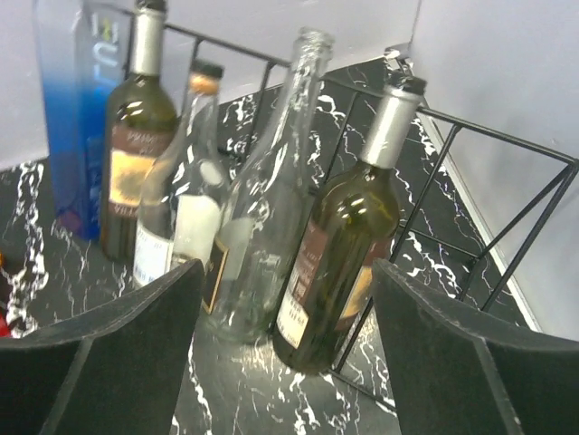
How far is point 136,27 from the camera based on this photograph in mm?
338

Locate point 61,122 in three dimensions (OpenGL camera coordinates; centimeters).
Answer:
(-25.4, 10.9, -38.9)

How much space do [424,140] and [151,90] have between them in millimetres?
361

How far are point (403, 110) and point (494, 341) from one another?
22.2cm

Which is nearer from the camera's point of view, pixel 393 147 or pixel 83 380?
pixel 83 380

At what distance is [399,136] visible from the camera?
0.881 feet

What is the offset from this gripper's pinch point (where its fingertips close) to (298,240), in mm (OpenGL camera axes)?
(9, 1, -187)

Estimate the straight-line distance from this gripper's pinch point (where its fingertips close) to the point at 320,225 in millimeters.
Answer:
150

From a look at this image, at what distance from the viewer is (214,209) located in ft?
1.16

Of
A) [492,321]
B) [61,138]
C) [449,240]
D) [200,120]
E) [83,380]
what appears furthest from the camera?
[449,240]

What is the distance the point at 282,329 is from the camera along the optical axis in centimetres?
35.2

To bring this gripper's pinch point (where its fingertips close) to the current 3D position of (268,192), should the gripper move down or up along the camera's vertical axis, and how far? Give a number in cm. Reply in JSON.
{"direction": "up", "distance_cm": 4.5}

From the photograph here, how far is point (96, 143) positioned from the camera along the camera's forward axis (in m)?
0.40

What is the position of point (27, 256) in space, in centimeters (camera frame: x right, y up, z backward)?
(-37.0, -5.0, -49.5)

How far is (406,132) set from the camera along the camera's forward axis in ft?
0.89

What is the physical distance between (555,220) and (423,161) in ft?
0.60

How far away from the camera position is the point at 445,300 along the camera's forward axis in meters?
0.10

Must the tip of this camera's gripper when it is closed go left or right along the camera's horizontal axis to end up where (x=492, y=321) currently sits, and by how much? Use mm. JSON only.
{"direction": "right", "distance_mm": 50}

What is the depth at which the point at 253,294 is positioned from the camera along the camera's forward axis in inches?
13.84

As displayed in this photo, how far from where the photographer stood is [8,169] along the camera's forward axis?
1.832ft

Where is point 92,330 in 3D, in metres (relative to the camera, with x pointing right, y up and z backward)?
(-0.042, -0.023, -0.074)

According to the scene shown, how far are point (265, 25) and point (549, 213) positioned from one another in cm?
41.6

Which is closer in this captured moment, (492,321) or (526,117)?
(492,321)

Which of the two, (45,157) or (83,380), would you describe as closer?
(83,380)

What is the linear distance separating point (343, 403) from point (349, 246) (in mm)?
205

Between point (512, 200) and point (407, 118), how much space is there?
223 millimetres

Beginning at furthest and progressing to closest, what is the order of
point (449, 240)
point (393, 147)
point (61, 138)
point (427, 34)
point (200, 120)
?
point (427, 34)
point (449, 240)
point (61, 138)
point (200, 120)
point (393, 147)
